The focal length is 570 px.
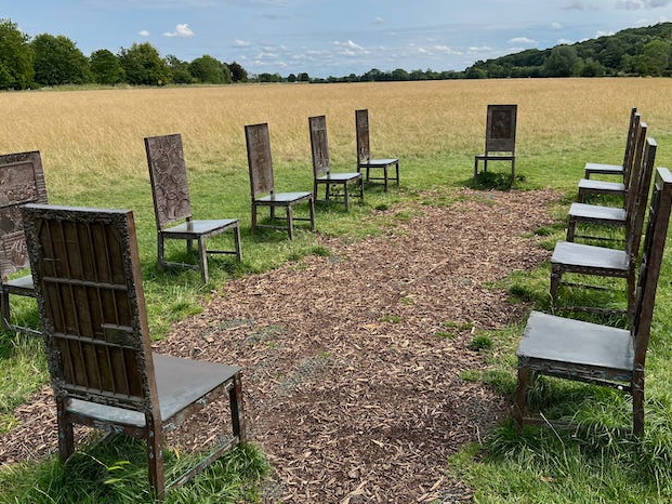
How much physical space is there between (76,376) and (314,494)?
1406mm

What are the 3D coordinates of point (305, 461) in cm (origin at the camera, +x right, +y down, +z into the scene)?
(-18, 124, 343)

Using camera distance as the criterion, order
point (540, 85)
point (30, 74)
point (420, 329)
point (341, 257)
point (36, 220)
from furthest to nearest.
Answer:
point (30, 74) > point (540, 85) > point (341, 257) > point (420, 329) > point (36, 220)

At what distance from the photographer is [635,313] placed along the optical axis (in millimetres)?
3536

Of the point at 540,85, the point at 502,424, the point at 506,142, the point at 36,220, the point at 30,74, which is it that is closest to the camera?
the point at 36,220

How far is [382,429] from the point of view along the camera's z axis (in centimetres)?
372

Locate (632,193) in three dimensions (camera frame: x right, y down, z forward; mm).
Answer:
(3080, -617, 5919)

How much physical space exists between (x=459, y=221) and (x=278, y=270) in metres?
3.57

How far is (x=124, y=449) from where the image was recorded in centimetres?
329

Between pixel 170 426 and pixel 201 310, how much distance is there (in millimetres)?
3102

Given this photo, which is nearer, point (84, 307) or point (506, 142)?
point (84, 307)

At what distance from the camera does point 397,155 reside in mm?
16595

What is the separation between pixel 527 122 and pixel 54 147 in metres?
16.1

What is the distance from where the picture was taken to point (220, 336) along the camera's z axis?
526 cm

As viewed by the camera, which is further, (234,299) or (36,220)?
(234,299)

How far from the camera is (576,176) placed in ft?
41.4

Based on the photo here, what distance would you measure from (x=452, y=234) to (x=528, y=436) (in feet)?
17.3

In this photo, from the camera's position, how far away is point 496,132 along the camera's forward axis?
11.9 metres

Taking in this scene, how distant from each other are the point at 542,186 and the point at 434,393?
8731 millimetres

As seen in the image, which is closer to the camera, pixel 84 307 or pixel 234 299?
pixel 84 307

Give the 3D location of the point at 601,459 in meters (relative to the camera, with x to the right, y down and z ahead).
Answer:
(1.47, 1.15, 3.22)

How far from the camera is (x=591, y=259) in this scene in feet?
16.8

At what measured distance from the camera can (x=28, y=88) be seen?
70786mm
